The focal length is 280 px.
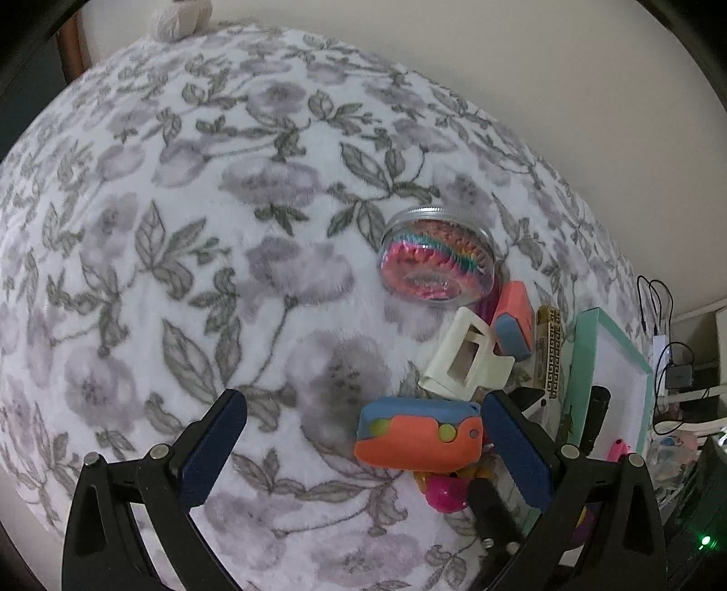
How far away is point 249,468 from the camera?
0.138 m

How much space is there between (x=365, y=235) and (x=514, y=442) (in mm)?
159

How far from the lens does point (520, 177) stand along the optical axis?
0.878 ft

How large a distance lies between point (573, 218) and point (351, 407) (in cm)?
37.0

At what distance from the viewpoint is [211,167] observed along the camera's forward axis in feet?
0.575

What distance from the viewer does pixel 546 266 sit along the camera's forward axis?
0.239 metres

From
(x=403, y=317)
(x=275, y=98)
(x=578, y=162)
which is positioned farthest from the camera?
(x=578, y=162)

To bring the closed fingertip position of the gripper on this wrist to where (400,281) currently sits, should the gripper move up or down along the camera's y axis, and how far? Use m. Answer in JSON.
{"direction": "up", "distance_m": 0.054}

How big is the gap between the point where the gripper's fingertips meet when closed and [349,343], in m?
0.045

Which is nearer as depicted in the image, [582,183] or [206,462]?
[206,462]

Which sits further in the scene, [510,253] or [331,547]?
[510,253]

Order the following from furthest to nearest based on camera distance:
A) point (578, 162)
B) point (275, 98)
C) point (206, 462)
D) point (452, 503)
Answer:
point (578, 162) → point (275, 98) → point (452, 503) → point (206, 462)

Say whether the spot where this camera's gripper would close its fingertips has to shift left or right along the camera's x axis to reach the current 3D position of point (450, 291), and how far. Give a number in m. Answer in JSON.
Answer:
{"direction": "right", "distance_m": 0.054}

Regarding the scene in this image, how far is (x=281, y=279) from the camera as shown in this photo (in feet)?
0.559

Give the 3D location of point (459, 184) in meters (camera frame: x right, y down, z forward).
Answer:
(0.091, -0.120, 0.231)

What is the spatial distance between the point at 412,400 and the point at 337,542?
0.111 meters

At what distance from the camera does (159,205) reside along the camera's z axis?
158 millimetres

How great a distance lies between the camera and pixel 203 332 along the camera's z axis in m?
0.150

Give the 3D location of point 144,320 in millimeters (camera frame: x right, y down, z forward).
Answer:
(-140, 5, 140)

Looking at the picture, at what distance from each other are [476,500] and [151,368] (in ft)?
0.666

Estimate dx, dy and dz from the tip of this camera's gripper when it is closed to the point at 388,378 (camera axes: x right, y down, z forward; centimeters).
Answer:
(1.7, 0.7, 4.3)

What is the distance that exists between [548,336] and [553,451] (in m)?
0.175

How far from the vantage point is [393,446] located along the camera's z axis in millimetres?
138

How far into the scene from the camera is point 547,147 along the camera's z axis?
0.998 ft

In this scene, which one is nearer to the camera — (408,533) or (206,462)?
(206,462)

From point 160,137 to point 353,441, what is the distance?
11.87 inches

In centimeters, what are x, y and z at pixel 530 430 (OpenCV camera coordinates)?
(5.6, 4.0, 7.5)
